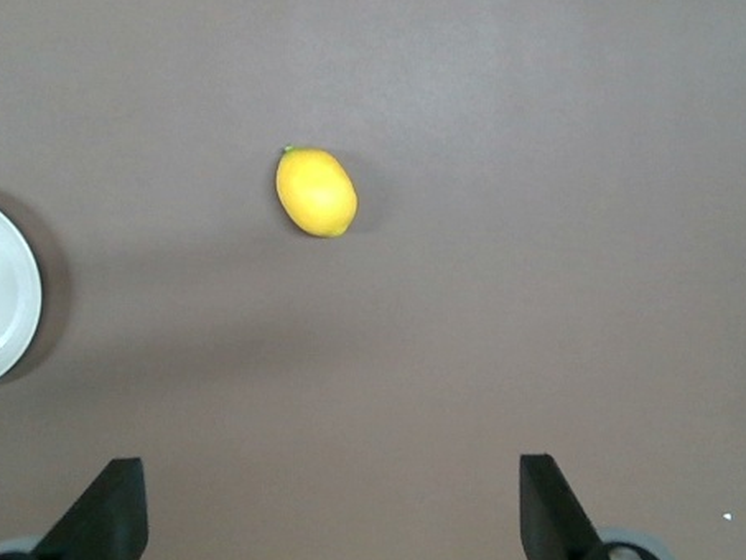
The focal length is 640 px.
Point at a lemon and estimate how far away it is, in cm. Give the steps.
Pixel: (315, 188)
Edges: (317, 149), (317, 236)
Apparent size = 236 - 149 = 87 px
Actual size ≈ 7.7 cm
Distance = focal length · actual size / apparent size = 640 · 7.7 / 87 = 56.6 cm
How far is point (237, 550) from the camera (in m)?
0.641
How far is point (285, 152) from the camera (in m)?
0.586
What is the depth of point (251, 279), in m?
0.611
